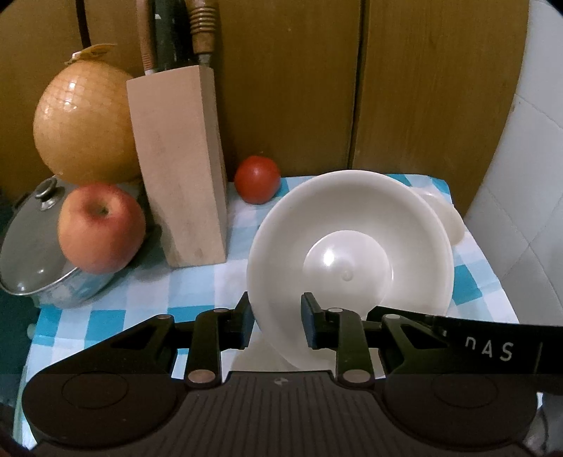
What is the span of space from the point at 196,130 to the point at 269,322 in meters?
0.18

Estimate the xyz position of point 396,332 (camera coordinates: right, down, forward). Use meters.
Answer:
(0.040, 0.032, 0.081)

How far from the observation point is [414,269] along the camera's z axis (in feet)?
0.47

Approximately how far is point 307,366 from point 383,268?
0.256ft

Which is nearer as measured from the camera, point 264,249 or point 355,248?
point 264,249

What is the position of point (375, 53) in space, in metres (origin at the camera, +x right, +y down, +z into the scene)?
(0.130, -0.257, 0.278)

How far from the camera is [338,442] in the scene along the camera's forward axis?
0.126 ft

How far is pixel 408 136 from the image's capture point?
0.38 meters

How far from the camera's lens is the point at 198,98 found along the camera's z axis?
0.20m

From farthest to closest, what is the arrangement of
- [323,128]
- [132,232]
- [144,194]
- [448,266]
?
1. [323,128]
2. [144,194]
3. [132,232]
4. [448,266]

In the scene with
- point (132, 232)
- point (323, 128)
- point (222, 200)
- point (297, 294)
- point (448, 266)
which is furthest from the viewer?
point (323, 128)

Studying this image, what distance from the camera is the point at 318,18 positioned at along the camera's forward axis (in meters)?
0.24

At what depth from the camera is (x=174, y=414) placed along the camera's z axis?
0.149ft

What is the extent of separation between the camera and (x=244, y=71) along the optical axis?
29.1cm

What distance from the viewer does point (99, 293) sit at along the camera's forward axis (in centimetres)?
27.0

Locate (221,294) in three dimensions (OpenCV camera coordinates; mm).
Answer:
(-66, 60, 278)

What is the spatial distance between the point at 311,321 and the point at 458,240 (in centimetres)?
27.3

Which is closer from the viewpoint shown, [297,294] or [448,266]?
[448,266]

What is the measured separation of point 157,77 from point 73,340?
0.986 feet

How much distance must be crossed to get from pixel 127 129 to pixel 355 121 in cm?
31.8

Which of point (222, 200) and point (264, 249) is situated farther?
point (222, 200)

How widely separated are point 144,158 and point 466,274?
406mm

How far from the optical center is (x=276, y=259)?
145 mm
